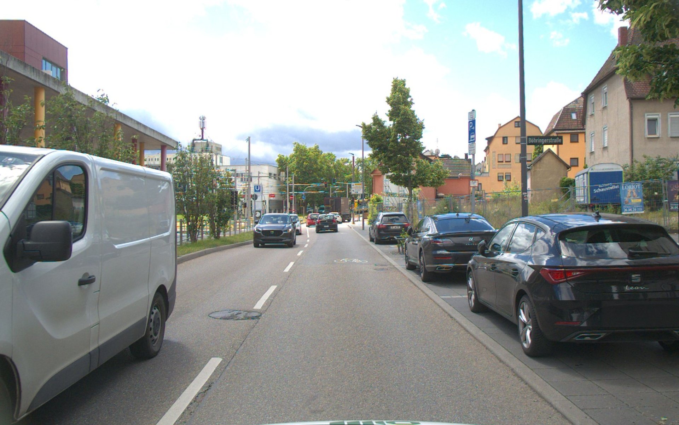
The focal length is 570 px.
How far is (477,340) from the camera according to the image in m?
7.02

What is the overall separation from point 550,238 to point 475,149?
1062cm

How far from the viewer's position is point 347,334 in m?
7.34

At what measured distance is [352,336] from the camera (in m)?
7.27

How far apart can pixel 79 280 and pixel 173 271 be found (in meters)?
2.36

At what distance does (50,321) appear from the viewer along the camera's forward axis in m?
3.57

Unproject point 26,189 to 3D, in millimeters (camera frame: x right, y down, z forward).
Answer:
(-2418, -142, 4338)

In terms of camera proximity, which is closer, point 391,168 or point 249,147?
point 391,168

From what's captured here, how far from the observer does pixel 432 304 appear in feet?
31.8

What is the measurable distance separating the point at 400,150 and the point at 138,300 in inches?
654

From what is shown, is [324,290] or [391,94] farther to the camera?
[391,94]

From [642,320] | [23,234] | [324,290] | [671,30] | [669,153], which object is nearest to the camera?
[671,30]

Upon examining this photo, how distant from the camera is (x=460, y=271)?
11.8 metres

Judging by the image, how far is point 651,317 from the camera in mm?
5377

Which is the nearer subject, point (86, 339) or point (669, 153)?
point (86, 339)

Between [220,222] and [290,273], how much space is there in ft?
42.4

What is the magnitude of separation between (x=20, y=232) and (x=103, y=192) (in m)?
1.10

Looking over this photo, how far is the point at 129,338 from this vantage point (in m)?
4.94

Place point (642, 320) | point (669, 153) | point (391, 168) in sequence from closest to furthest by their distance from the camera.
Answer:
point (642, 320)
point (391, 168)
point (669, 153)

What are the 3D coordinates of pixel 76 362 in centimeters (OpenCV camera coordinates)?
(-187, 101, 397)

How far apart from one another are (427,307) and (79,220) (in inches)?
253

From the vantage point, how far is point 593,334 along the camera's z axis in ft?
17.7

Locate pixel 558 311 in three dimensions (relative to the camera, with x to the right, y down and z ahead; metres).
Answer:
(2.08, 0.95, 5.56)
